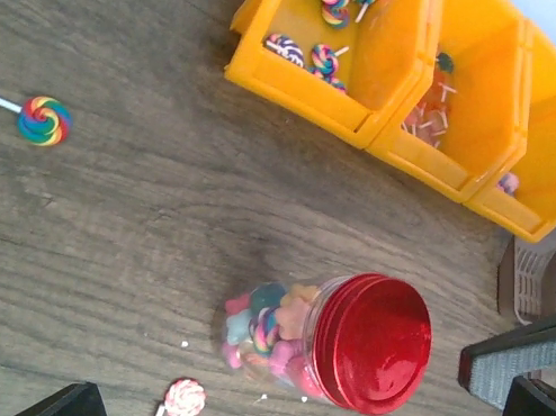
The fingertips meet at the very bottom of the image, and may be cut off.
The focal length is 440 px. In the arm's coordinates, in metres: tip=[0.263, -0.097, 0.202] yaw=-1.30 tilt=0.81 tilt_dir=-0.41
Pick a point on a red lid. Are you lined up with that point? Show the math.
Red lid: pixel (371, 344)
Spot straight below the gripper: (121, 353)
Offset right in the image ≈ 0.082 m
Offset up in the image ≈ 0.006 m
Image right, in the arm's axes = (cos(yaw), sin(yaw)) = (cos(-1.30), sin(-1.30)) = (0.267, -0.964)
Image up, in the arm's axes = (-sin(yaw), cos(yaw)) = (0.964, 0.267)
Move = offset right · image right + offset up · image up = 0.082 · (0.267, -0.964) + 0.006 · (0.964, 0.267) = (0.028, -0.077) m
New position = tip + move = (0.263, -0.097) + (0.028, -0.077) = (0.291, -0.174) m
Distance to move = √(0.028² + (-0.077)²) = 0.082 m
Lined up (within 0.02 m)? 0.082 ≥ 0.02, so no
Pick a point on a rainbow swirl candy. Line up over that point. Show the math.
Rainbow swirl candy: pixel (44, 119)
Spot straight below the gripper: (121, 353)
Offset right in the image ≈ -0.050 m
Offset up in the image ≈ 0.128 m
Image right, in the arm's axes = (cos(yaw), sin(yaw)) = (cos(-1.30), sin(-1.30)) = (0.267, -0.964)
Image up, in the arm's axes = (-sin(yaw), cos(yaw)) = (0.964, 0.267)
Move = offset right · image right + offset up · image up = -0.050 · (0.267, -0.964) + 0.128 · (0.964, 0.267) = (0.110, 0.082) m
New position = tip + move = (0.263, -0.097) + (0.110, 0.082) = (0.373, -0.015) m
Distance to move = √(0.110² + 0.082²) = 0.137 m
Lined up before moving (within 0.02 m)? 0.137 ≥ 0.02, so no
